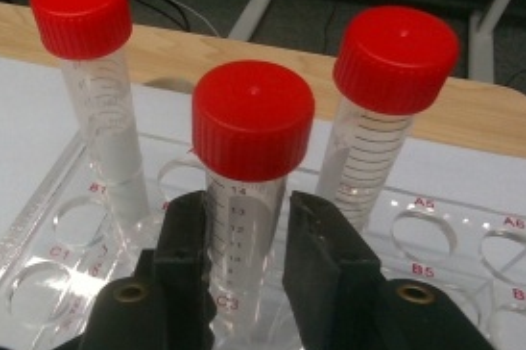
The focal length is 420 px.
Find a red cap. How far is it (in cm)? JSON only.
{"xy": [254, 100], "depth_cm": 6.7}
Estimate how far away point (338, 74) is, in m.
0.083
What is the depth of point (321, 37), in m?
1.385
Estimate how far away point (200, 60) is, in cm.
32.1
